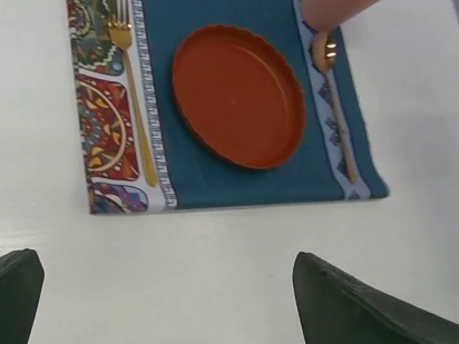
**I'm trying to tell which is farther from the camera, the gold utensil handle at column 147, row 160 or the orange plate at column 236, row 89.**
the orange plate

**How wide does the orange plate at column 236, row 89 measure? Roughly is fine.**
18 centimeters

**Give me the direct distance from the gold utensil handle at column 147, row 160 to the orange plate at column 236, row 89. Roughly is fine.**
15 centimeters

